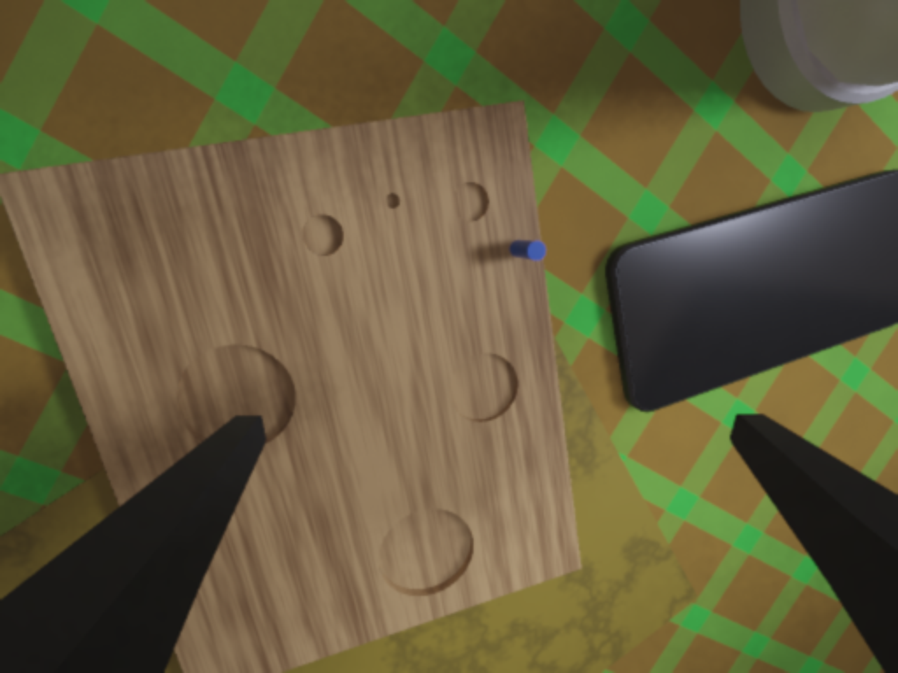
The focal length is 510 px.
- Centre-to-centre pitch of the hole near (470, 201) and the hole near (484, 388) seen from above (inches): 2.8
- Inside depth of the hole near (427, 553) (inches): 0.2
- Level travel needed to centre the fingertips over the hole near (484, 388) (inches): 1.3
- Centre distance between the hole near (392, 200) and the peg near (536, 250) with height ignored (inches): 2.0
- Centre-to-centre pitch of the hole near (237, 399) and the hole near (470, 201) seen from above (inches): 4.3
